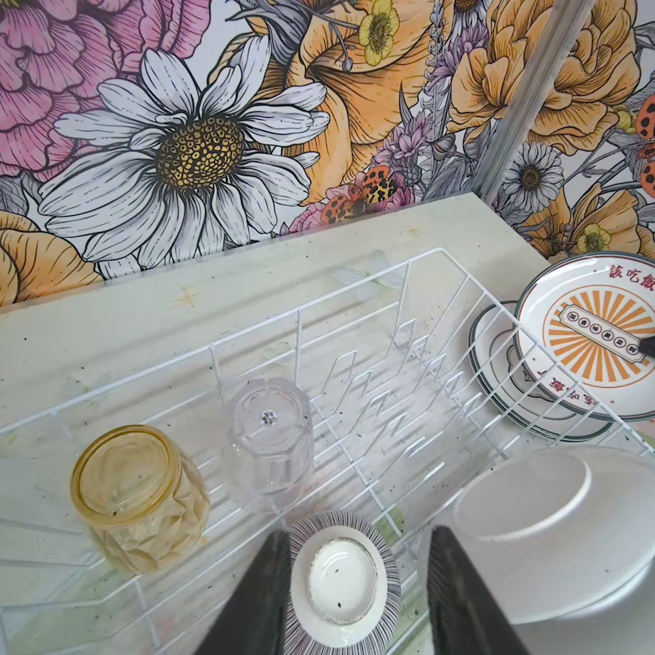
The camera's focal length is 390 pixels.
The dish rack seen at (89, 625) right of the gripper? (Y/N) N.
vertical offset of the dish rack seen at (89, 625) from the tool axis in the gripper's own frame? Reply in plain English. Go 226 millimetres down.
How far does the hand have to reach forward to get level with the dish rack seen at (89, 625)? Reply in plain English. I'd say 108 millimetres.
